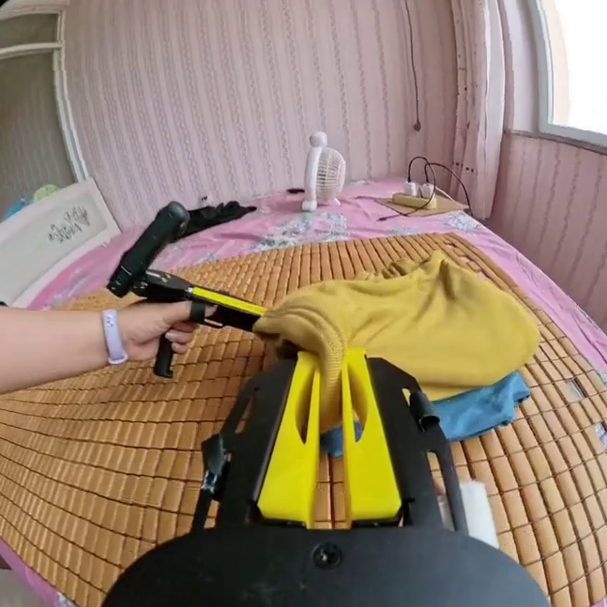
Between pixel (505, 389) and pixel (262, 190), which is nearer the lens?
=> pixel (505, 389)
Let me know the depth of pixel (138, 185). In m, please.
=> 1.66
How far off is pixel (138, 185) from pixel (258, 550)? In m, please.
=> 2.23
What depth would a depth sensor at the camera report for pixel (150, 536)? In m, please.
=> 0.19
What's the camera's distance to pixel (394, 116)? In m, please.
=> 1.34
Pixel (258, 550) is how far from the camera? In m, please.
=> 0.04
What's the z-distance of pixel (456, 193) from the camera? In m, please.
=> 1.41
